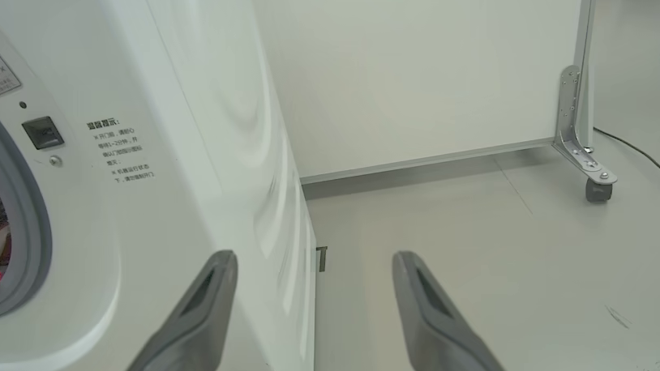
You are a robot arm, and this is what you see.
**From this vantage point, how far off is the spot at pixel (496,240) (centimetres)? A rough figure will do. Say it as you would aloud.**
Seventy-three centimetres

**Is the spot at pixel (454,87) nearer the camera than the washing machine at (169,178) is? Reply YES or NO.**
NO

**Measure the washing machine at (169,178) to the spot at pixel (605,343), straight line. Answer in centimetres. A rough figure will do. Say it as you would aloud.**
Fifty-seven centimetres

**Depth reading at the caster at (599,194) (centimetres)? A rough figure will do. Say it as you would aloud.**
Seventy-six centimetres

**please estimate depth for the spot at pixel (45,169)
Answer in centimetres. A rough figure will do. Say it as you would aloud.**
Twenty-six centimetres

**Length of the straight line joining the spot at pixel (570,66) and the caster at (599,194) (centimetres)? A rough figure will do. Say it as you would aloud.**
Twenty-five centimetres

**Find the depth of the spot at pixel (605,343). Answer in centimetres. A rough figure will do. Say it as you would aloud.**
Fifty-two centimetres

